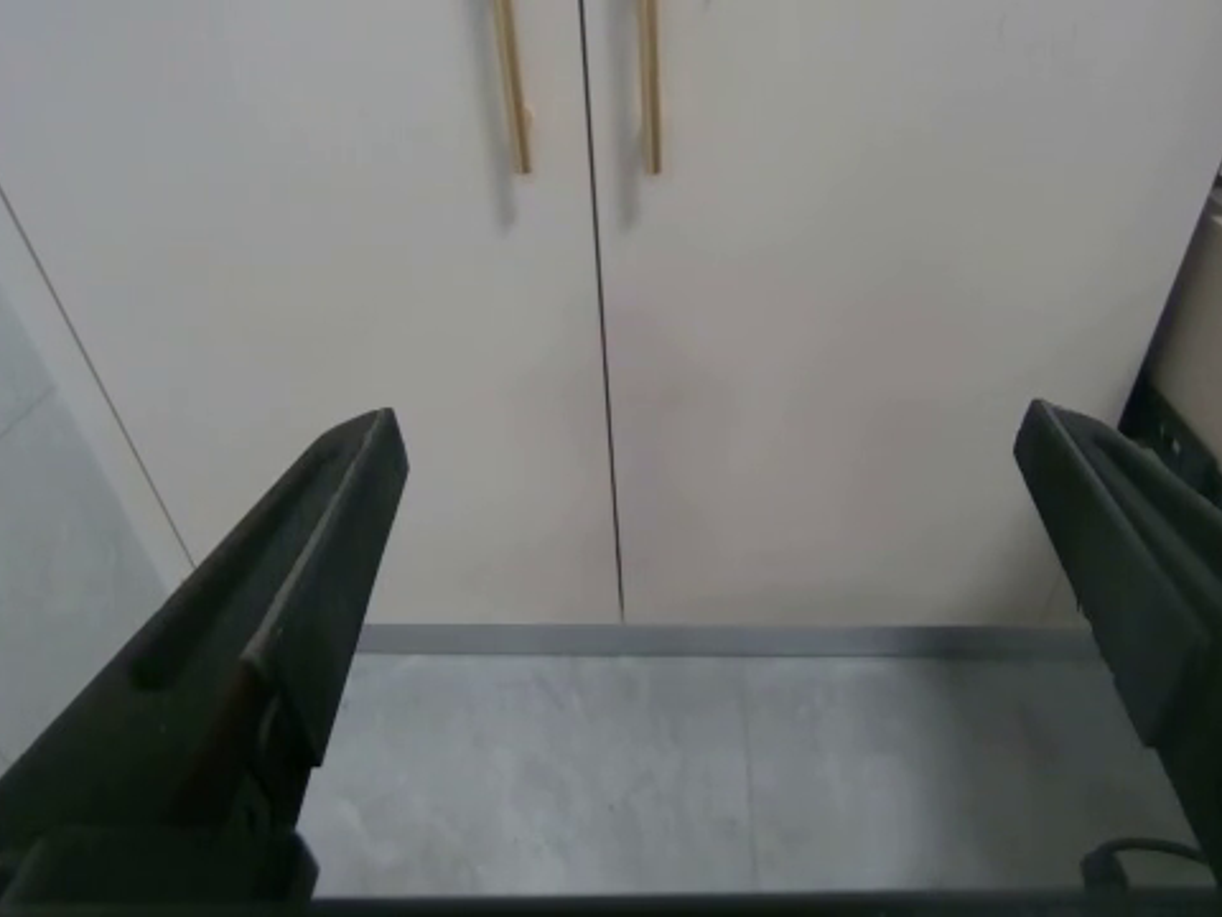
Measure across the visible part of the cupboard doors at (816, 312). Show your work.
True span ≈ 37.1 cm
Opposite edges: (604, 312), (1159, 312)
Span in the image = 1159 − 604 = 555 px
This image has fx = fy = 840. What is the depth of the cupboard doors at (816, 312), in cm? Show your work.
Distance from the camera = focal length × true span / span in the image = 840 × 37.1 / 555 = 56.2 cm
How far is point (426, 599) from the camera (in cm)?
75.0
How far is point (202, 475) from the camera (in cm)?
65.9
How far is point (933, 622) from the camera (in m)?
0.758
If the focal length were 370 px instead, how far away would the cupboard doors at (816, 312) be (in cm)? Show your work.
Distance from the camera = focal length × true span / span in the image = 370 × 37.1 / 555 = 24.7 cm
